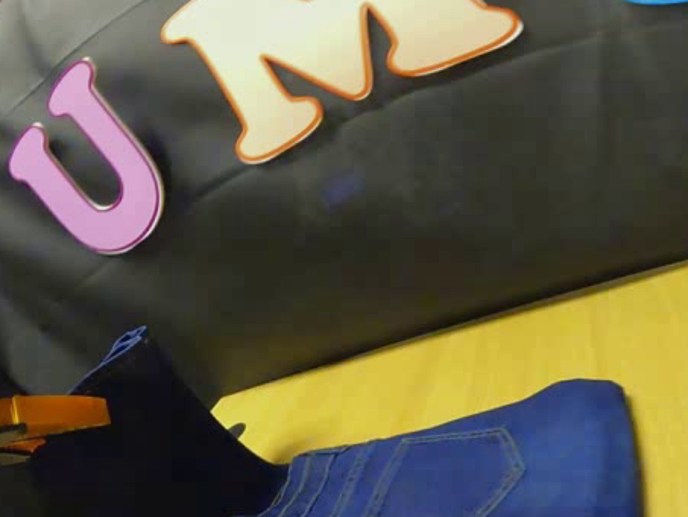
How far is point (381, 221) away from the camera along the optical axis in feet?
1.95

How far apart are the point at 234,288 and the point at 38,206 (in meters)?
0.44

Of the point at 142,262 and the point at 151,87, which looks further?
the point at 142,262

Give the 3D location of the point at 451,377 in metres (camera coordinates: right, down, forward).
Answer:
(0.119, 0.148, 0.512)

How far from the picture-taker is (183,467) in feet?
1.30

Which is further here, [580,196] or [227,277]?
[227,277]

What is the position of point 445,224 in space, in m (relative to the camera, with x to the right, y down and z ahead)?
(0.117, -0.048, 0.565)

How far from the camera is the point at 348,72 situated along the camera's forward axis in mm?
538

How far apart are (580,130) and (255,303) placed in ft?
1.64

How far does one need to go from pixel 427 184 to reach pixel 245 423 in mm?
483

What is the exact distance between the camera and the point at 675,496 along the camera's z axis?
0.22 metres

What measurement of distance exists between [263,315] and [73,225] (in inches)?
15.38

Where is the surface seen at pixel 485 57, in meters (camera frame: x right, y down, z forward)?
(0.139, -0.262, 0.482)

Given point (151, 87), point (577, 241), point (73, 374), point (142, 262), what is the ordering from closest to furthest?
point (577, 241)
point (151, 87)
point (142, 262)
point (73, 374)

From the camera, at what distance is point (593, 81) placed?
1.460 ft

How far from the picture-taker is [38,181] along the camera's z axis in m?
0.72

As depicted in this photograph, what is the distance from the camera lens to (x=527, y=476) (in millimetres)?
284

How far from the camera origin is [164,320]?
77.1 cm

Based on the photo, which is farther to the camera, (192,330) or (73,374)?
(73,374)

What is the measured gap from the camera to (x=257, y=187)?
0.62 meters

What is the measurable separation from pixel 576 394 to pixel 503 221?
26.4 centimetres

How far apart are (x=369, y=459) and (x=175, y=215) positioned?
47.1 cm

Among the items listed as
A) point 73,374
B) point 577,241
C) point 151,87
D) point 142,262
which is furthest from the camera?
point 73,374
